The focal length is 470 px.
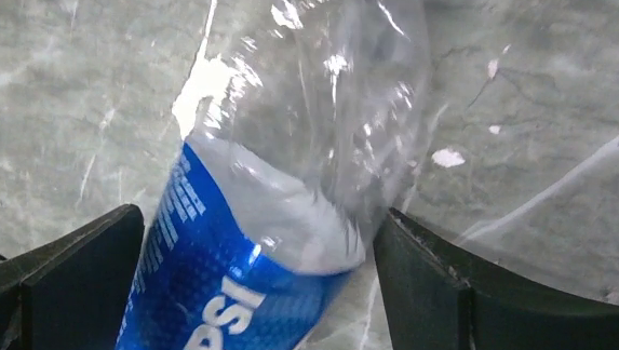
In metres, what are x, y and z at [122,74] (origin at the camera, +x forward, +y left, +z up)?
(0.161, 0.067, 0.036)

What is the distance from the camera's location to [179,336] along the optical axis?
0.404 feet

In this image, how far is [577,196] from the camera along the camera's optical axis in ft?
0.45

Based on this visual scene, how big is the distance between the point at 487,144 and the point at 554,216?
29 millimetres

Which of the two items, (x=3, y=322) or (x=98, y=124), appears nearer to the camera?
(x=3, y=322)

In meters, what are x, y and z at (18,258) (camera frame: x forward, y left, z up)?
(0.094, 0.061, -0.018)

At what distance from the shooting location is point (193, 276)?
0.12 meters

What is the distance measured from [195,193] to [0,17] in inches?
4.71

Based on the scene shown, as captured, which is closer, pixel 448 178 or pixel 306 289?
pixel 306 289

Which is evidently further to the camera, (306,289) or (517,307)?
(306,289)

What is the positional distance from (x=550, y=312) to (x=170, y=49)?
13.2cm

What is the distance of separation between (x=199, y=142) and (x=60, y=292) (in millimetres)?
51

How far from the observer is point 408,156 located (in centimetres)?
14.4

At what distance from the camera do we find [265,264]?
4.57 inches

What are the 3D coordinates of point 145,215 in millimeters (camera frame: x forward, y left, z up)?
(183, 66, -16)

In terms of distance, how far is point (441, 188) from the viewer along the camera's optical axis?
14.7 centimetres

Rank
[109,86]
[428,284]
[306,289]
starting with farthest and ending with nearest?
[109,86]
[306,289]
[428,284]

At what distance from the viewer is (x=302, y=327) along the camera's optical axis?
130 millimetres

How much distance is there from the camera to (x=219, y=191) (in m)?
0.12

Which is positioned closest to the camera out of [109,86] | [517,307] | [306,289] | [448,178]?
[517,307]

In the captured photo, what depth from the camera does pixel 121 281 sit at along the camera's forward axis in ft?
0.42

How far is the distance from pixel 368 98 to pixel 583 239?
0.243 feet

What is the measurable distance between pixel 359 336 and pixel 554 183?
0.285 feet
